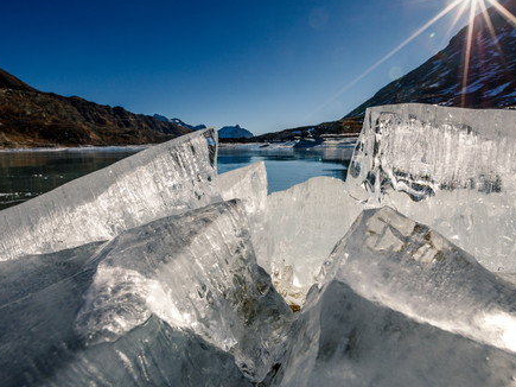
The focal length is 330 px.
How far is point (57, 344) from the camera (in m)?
0.401
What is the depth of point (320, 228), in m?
0.420
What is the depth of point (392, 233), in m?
0.404
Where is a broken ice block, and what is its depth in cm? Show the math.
Position in the image: (188, 284)
Edges: (90, 267), (290, 310)
Span in pixels = sqrt((290 - 90)^2 + (310 - 267)^2) = 205 px
True span: about 25.0 cm
Depth = focal length * true span / span in pixels = 330 * 25.0 / 205 = 40.2 cm
